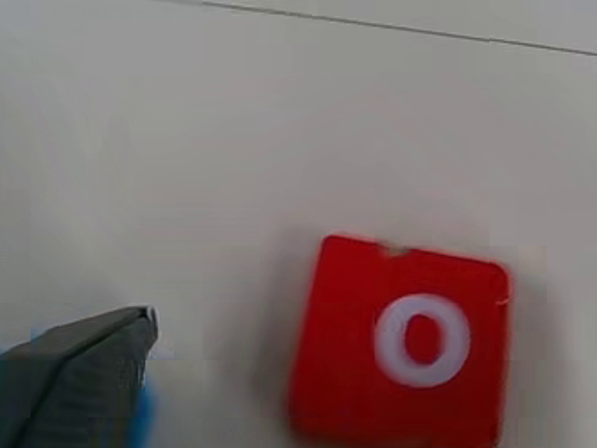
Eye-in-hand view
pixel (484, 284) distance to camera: 12.8cm
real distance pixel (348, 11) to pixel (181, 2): 4.3cm
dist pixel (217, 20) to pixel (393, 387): 11.1cm
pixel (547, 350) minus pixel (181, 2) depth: -5.5cm
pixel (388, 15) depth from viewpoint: 18.7cm
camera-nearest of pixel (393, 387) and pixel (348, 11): Pixel (393, 387)
